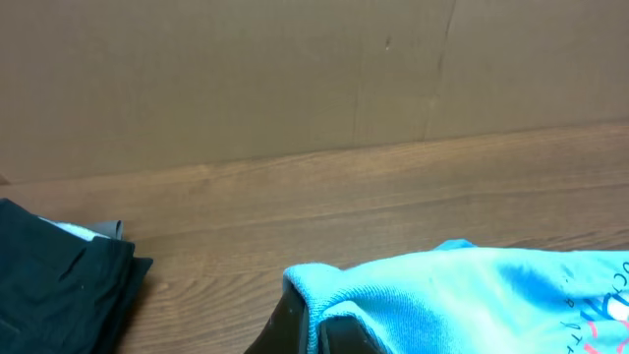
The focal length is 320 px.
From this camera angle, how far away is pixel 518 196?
54.0 centimetres

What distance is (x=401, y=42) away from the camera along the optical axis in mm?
514

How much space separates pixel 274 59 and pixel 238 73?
0.063 metres

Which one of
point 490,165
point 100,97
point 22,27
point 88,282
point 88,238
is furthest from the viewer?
point 490,165

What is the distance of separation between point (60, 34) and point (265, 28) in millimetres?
286

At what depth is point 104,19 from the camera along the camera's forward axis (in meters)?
0.436

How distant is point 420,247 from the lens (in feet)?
1.567

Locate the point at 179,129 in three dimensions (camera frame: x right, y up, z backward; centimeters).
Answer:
(-24.5, 8.7, -57.1)

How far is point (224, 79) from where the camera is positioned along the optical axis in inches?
20.40

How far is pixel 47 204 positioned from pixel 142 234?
214mm

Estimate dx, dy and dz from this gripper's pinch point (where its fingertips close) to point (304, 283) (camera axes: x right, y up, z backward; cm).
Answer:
(-0.2, 0.6, 1.1)

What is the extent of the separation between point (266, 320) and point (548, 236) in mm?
434

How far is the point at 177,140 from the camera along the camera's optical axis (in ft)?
1.920

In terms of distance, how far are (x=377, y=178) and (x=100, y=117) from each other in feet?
1.611

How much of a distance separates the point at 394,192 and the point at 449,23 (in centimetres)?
28.7

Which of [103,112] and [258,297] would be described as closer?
[258,297]

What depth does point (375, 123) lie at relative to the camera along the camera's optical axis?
0.616m

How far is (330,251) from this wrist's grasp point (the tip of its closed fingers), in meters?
0.391

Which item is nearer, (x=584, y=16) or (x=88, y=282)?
(x=88, y=282)

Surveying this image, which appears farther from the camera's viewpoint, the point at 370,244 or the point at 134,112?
the point at 134,112

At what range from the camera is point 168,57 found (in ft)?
1.582

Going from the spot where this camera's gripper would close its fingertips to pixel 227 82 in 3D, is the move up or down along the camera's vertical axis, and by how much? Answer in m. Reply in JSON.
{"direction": "up", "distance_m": 0.190}

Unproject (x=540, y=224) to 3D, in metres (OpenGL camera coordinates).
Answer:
(0.352, -0.073, -0.497)

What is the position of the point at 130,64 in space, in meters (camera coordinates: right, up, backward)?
(-0.282, 0.173, -0.482)

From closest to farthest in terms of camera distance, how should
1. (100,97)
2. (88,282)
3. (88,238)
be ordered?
(88,282), (88,238), (100,97)

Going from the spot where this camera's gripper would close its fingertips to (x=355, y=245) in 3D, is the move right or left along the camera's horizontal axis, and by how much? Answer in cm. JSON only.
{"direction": "right", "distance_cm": 6.1}

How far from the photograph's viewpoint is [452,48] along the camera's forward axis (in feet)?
1.747
